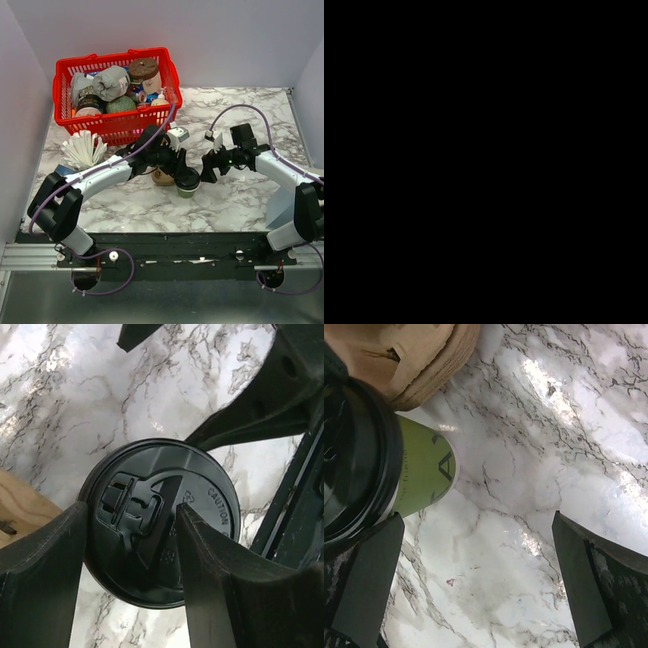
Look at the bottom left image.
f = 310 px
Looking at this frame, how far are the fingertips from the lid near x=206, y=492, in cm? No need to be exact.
4 centimeters
